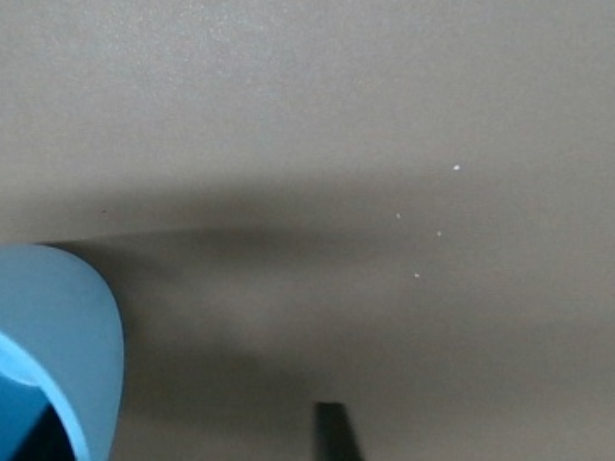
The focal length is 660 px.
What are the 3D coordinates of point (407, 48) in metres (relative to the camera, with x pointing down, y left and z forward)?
(-0.059, -0.032, 0.213)

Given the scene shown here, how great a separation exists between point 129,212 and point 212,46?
0.061 metres

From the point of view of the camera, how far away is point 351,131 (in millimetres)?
216

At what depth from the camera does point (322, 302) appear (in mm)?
228

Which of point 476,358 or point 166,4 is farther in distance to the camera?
point 476,358

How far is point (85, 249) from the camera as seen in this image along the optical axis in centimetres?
21.4

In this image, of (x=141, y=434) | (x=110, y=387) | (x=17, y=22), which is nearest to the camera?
(x=110, y=387)

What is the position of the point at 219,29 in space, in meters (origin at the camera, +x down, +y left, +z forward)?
(-0.064, 0.028, 0.204)

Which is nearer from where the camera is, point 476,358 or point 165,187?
point 165,187

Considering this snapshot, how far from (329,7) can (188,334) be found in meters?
0.118

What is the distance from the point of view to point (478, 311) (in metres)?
0.235

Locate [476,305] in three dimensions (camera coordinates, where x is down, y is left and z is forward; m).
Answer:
(0.025, -0.057, 0.235)

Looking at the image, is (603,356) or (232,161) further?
(603,356)

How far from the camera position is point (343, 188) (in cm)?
22.0

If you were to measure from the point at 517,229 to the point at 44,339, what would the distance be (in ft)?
0.523

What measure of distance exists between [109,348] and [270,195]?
0.072m

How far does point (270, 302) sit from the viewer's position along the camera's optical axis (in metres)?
0.226

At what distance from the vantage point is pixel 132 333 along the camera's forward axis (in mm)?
222

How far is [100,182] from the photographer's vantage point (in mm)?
209

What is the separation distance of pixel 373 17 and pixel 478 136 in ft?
0.172

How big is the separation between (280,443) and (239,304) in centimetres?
5.4

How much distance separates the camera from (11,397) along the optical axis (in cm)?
20.8

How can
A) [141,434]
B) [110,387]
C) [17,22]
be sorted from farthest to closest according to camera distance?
[141,434]
[17,22]
[110,387]
